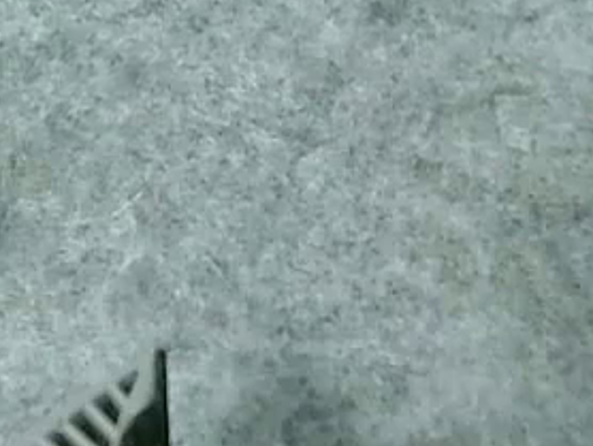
The depth at the point at (455, 208) is 16 cm.
In this image, the depth of the point at (474, 370) is roughly 16 cm.
As the crow flies, the point at (474, 370) to the point at (346, 240) is 3 cm.
The camera is separated from the point at (30, 124) by 16 cm.
